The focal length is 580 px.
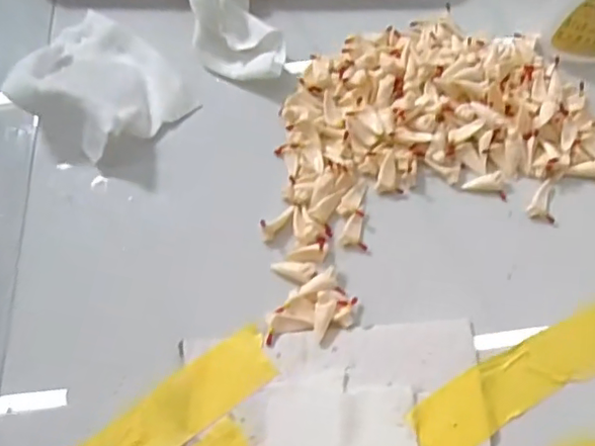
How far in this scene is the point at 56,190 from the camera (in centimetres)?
23.3

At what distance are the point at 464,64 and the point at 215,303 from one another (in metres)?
0.142

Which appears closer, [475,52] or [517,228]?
[517,228]

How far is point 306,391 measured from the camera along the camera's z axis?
0.602 feet

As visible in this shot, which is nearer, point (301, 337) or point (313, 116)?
point (301, 337)

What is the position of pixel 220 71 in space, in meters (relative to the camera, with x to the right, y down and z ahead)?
(-0.030, -0.063, 0.245)

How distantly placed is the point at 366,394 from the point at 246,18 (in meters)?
0.157

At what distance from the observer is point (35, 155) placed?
0.788ft

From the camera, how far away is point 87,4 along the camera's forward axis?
0.268 meters

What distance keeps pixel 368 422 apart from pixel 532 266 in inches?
3.11

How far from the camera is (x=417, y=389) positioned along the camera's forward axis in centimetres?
18.0

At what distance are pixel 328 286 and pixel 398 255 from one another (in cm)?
2.8

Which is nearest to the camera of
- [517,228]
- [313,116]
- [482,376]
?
[482,376]

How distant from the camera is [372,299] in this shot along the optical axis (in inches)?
7.82

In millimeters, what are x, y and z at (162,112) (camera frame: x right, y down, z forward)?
(-52, -44, 240)

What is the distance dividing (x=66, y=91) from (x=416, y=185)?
0.133 metres

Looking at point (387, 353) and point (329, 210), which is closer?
point (387, 353)

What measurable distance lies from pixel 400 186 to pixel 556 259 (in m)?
0.062

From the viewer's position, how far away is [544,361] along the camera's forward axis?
18.1 centimetres

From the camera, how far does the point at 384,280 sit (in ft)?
0.659

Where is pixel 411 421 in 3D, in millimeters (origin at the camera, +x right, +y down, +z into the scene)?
(36, 62, 176)

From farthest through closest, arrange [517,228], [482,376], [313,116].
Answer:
[313,116]
[517,228]
[482,376]

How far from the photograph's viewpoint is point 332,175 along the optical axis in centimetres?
21.4
